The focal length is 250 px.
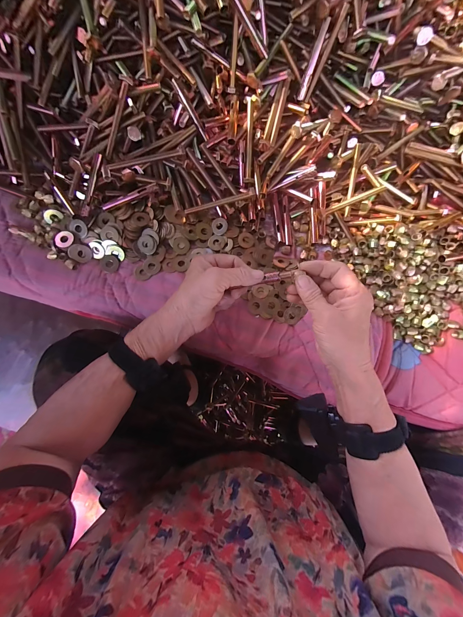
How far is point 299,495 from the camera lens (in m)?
0.321

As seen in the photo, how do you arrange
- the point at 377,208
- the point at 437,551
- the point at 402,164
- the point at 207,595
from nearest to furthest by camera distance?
the point at 207,595, the point at 437,551, the point at 377,208, the point at 402,164

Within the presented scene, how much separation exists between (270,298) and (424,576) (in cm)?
30.3

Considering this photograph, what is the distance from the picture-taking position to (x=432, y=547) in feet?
0.770

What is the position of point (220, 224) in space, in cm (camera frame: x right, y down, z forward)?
(-1.6, -12.7, 37.4)

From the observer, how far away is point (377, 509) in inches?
9.95

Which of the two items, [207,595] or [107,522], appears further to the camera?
[107,522]

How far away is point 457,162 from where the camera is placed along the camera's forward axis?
1.229 feet

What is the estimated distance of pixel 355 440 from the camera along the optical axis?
263 mm

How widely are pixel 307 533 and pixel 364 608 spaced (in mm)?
85

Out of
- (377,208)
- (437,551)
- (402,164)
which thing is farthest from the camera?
(402,164)

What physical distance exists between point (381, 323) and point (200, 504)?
13.45 inches

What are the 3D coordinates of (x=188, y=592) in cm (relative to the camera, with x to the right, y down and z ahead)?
(-3.4, 22.4, 19.4)

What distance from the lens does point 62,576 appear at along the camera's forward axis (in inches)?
7.27

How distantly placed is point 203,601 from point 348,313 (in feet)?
0.894

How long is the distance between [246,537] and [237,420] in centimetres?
45.8

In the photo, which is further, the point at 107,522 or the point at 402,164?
the point at 402,164

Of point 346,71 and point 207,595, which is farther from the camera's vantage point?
point 346,71

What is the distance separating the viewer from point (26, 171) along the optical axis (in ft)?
1.135

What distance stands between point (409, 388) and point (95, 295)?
1.508 ft

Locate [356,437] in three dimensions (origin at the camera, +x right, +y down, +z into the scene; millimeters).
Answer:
(133, 137, 261)

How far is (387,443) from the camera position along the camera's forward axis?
253mm

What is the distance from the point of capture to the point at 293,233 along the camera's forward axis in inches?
15.45
